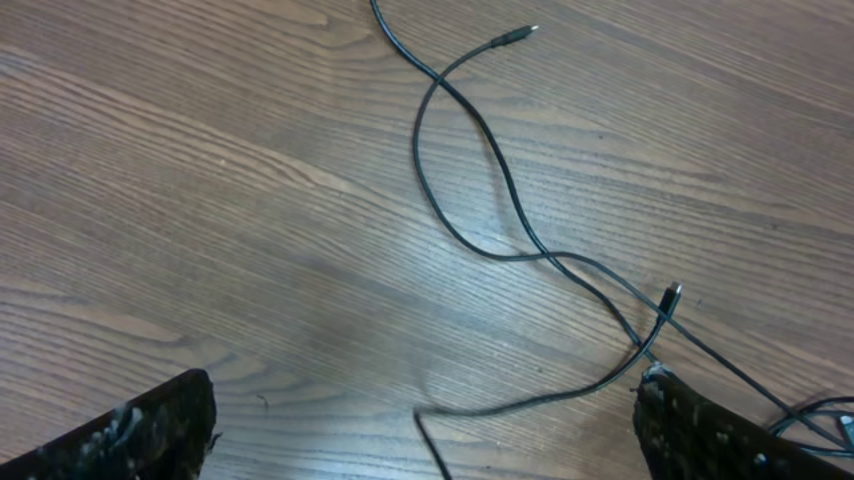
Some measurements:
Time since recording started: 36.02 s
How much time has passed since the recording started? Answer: 36.02 s have passed since the recording started.
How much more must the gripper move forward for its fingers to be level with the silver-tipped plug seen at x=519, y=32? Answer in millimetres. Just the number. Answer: 343
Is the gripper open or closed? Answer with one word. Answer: Open
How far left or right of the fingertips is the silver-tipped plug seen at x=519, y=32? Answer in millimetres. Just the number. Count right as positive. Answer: +78
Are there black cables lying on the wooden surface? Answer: Yes, there are.
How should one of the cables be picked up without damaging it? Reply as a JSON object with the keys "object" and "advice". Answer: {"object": "black cable", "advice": "Grip it gently by the plug housing, avoid squeezing the metal tip, and lift slowly so it doesn't snag on the other cable."}
